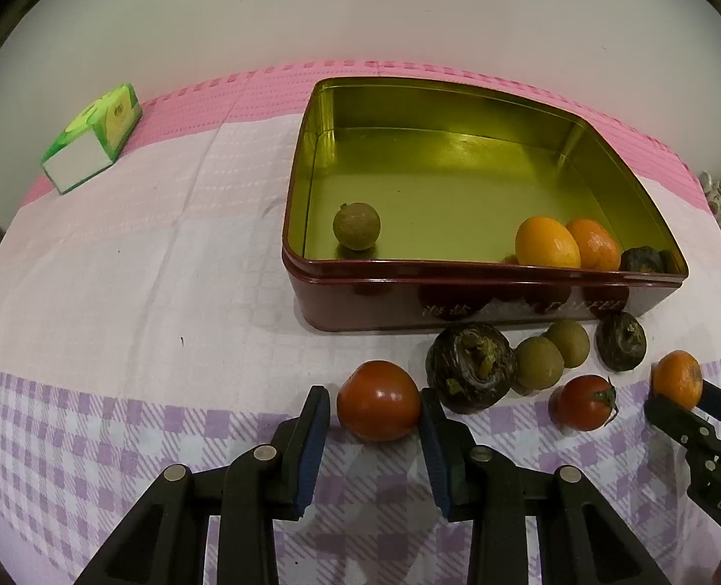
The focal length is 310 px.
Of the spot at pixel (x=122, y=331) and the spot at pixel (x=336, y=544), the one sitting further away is the spot at pixel (x=122, y=331).
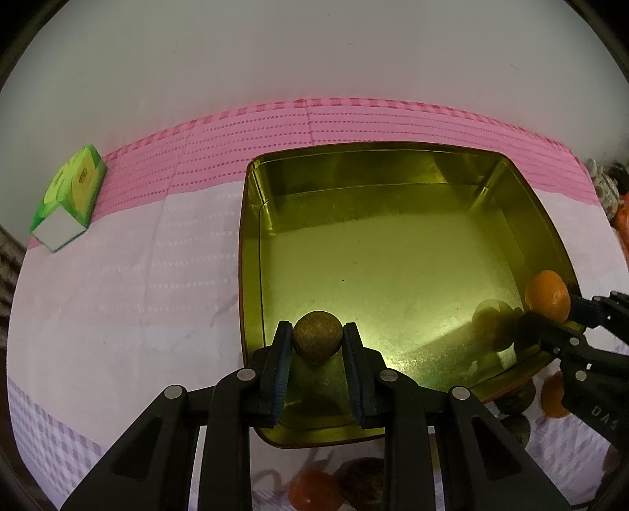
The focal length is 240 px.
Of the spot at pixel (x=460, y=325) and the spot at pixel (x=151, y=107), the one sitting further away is the spot at pixel (x=151, y=107).
